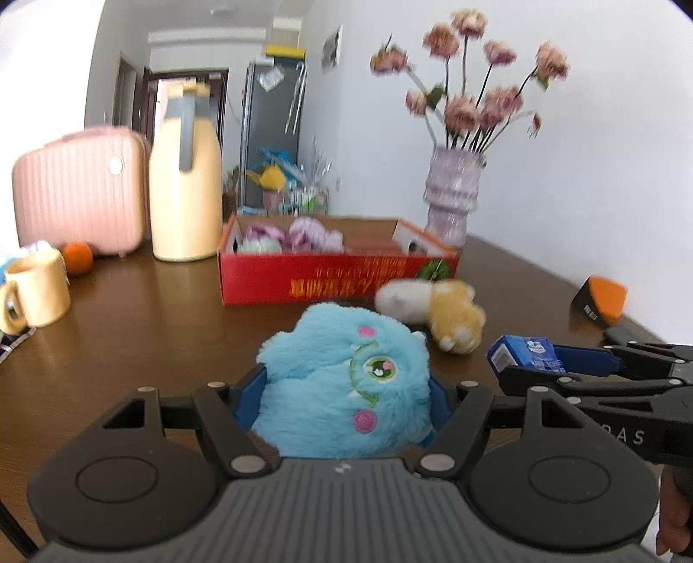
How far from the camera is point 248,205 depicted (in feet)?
9.766

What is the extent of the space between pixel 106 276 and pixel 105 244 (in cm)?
9.6

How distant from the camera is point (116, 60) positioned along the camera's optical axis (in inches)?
77.16

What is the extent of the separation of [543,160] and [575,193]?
5.02 inches

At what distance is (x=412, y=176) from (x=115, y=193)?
1096 millimetres

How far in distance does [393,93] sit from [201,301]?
4.468 feet

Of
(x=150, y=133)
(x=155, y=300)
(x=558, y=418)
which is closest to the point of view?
(x=558, y=418)

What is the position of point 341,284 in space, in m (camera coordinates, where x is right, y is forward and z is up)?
(-0.006, 0.410, 0.007)

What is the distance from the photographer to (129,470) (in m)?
0.048

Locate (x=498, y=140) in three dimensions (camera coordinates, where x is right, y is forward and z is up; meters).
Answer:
(0.439, 0.788, 0.430)

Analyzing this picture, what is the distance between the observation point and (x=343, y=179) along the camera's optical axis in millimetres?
1914

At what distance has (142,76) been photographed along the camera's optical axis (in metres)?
2.740

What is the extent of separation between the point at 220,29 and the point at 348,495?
4823 millimetres

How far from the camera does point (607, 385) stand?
11.1 cm

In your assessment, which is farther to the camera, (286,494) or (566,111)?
(566,111)

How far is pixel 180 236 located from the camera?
49.0 cm

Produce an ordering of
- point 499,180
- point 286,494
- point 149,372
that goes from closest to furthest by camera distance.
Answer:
point 286,494
point 149,372
point 499,180

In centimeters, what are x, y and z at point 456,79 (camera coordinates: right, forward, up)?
(38.0, 89.5, 72.7)

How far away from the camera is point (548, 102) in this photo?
0.592 m

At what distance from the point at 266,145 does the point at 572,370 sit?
3.112 meters

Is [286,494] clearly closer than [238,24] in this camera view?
Yes

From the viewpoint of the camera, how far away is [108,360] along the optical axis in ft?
0.841

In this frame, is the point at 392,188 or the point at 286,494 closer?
the point at 286,494
